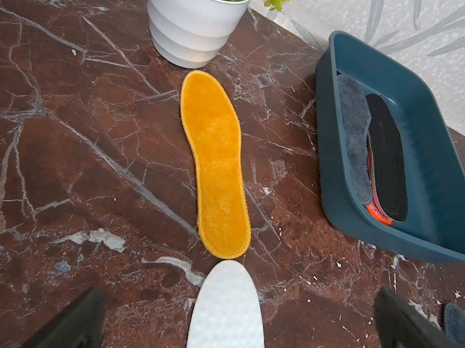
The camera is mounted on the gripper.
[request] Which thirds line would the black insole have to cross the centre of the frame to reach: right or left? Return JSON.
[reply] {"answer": "left"}
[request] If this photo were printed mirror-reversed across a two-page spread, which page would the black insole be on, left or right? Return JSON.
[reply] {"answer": "left"}
